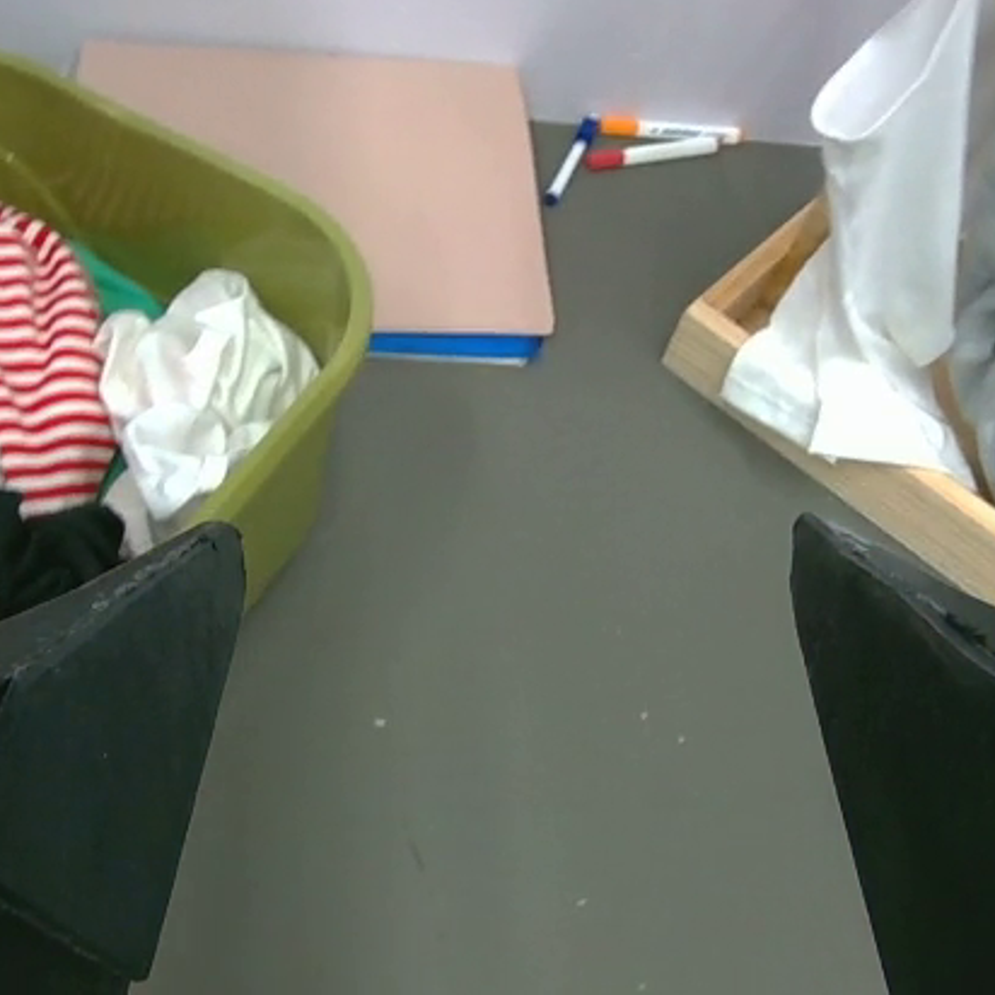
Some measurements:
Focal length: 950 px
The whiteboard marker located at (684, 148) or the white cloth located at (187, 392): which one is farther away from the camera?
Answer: whiteboard marker
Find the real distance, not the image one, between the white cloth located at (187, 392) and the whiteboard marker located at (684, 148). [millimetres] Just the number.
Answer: 498
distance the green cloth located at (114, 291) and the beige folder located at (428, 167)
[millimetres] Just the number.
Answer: 244
